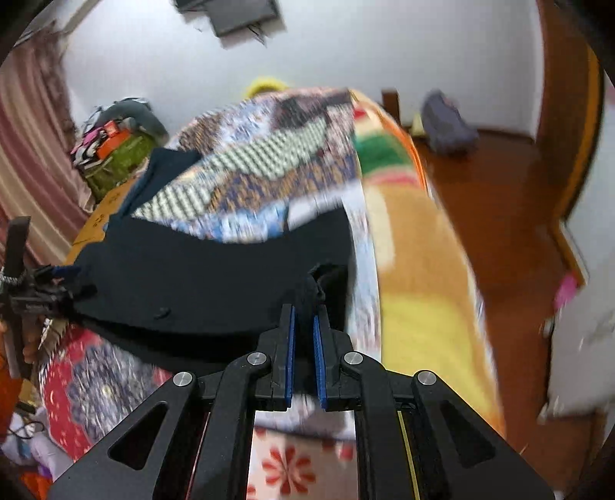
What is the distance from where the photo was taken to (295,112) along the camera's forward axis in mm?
600

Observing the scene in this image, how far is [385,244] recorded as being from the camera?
0.228m

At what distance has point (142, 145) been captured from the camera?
1.384 m

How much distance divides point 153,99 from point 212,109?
20.41 inches

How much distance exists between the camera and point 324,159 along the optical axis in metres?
0.419

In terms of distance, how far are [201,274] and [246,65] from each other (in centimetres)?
151.8

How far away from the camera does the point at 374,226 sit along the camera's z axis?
9.55 inches

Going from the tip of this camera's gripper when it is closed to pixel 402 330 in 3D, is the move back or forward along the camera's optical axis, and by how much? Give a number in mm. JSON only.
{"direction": "forward", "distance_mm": 43}

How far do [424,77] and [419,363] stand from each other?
1.686 m

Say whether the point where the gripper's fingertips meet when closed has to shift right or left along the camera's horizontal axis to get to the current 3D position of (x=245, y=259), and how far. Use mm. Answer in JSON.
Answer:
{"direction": "left", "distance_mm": 58}

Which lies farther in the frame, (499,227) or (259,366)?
(499,227)

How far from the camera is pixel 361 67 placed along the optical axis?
3.584ft

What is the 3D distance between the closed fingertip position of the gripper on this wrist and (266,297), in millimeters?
91

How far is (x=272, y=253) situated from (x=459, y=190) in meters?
1.224

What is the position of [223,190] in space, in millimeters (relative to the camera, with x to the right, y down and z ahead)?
(-152, -126, 437)

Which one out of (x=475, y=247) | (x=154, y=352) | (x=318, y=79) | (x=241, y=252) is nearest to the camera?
(x=154, y=352)

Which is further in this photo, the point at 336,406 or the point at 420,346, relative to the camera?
the point at 420,346

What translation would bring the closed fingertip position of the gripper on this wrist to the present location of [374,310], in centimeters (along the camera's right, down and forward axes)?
(6.0, 0.9, 5.7)

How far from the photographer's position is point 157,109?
4.297 feet

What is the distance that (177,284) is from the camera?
0.776 ft

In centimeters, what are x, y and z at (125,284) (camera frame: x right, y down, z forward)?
(-23.6, 3.9, 25.5)

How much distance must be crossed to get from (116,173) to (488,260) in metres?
2.279

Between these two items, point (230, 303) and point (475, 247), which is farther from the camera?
point (475, 247)

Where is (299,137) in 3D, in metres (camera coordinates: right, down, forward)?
(-0.002, -0.292, 0.540)

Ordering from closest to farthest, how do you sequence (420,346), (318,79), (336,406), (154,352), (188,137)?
(336,406), (420,346), (154,352), (188,137), (318,79)

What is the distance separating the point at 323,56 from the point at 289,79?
0.889ft

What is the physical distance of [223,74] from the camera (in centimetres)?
115.5
